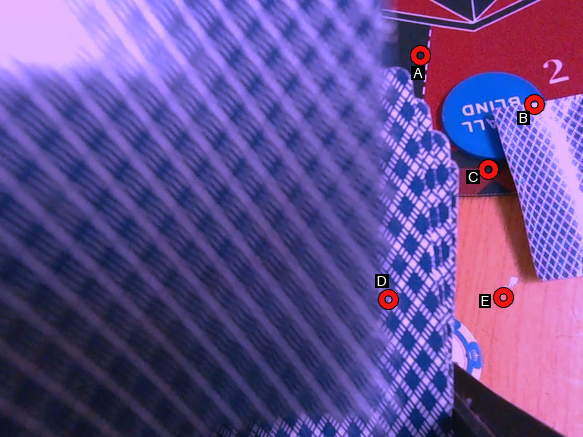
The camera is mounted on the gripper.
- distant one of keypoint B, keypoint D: keypoint B
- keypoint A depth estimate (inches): 7.9
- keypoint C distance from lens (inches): 6.9
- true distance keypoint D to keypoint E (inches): 5.3
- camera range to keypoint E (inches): 6.4
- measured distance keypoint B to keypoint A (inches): 2.6
